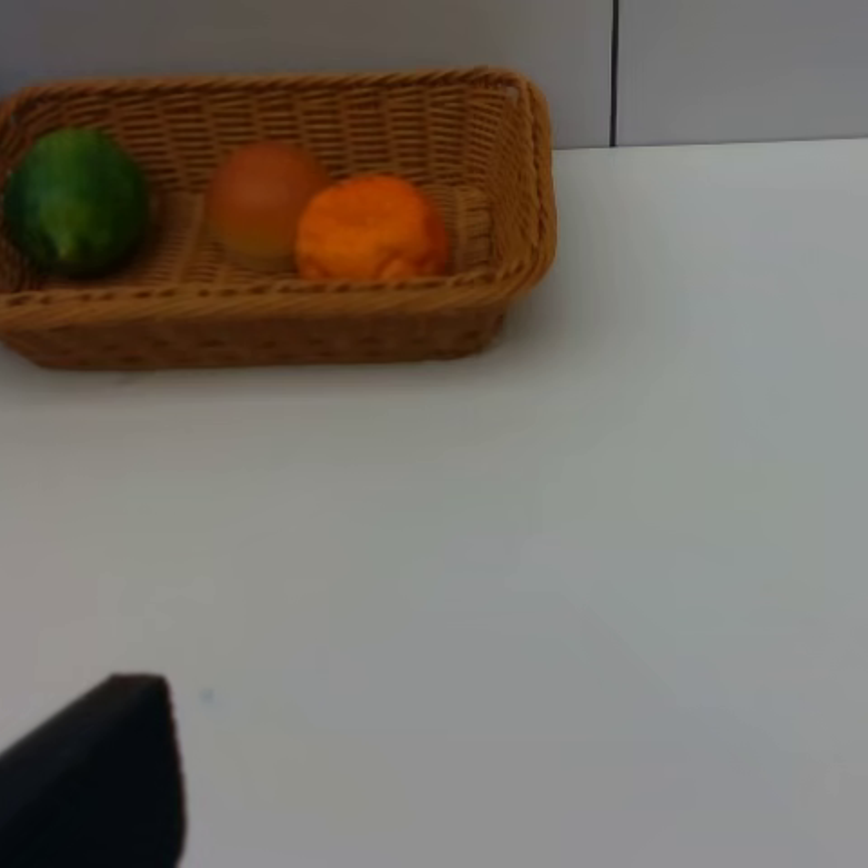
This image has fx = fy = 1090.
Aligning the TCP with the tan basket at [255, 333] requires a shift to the left.
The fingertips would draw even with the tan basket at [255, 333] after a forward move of 0.389 m.
